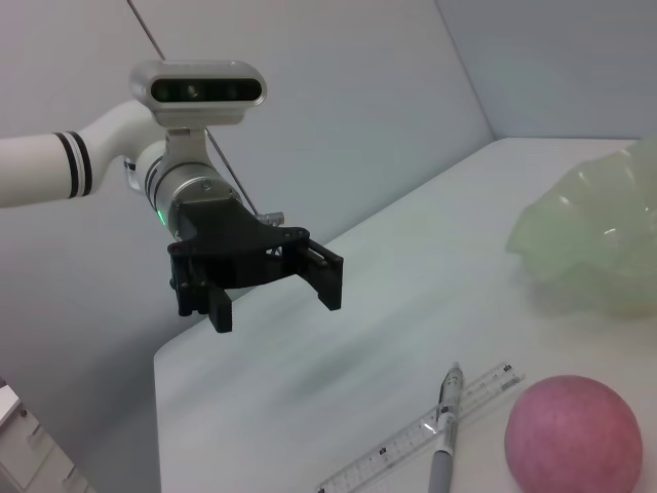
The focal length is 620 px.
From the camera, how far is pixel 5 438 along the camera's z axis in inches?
59.83

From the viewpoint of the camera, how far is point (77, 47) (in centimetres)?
76.5

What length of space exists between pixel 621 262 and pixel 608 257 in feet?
0.035

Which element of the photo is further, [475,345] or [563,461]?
[475,345]

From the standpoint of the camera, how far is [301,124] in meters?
0.871

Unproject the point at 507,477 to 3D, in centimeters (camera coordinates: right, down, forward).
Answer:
(9.8, 13.0, 35.7)

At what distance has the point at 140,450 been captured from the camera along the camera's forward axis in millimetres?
892

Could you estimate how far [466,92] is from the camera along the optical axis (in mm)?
941

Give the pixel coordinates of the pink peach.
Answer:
[572, 438]

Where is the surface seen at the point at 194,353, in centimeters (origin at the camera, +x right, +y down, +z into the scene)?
(-17.3, 13.0, 76.8)

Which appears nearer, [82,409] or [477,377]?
[477,377]

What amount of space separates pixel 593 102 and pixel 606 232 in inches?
10.28

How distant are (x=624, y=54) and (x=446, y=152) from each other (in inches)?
13.46

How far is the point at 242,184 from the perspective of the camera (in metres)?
0.862

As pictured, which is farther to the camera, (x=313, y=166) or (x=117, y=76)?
(x=313, y=166)

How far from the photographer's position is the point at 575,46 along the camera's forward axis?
27.30 inches

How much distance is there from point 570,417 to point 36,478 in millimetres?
1602

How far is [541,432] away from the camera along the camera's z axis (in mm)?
302
